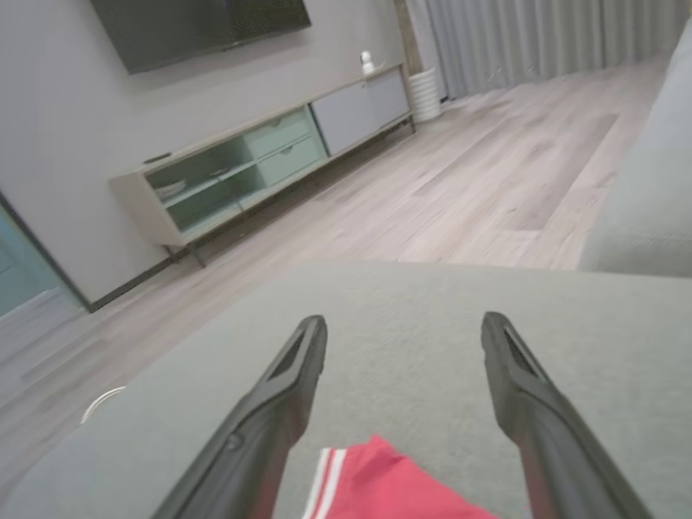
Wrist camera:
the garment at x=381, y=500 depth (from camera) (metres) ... 0.19
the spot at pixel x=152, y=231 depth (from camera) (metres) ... 2.04
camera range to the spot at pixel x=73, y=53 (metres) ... 1.88
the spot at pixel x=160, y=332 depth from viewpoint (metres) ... 1.55
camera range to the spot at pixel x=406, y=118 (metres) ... 3.05
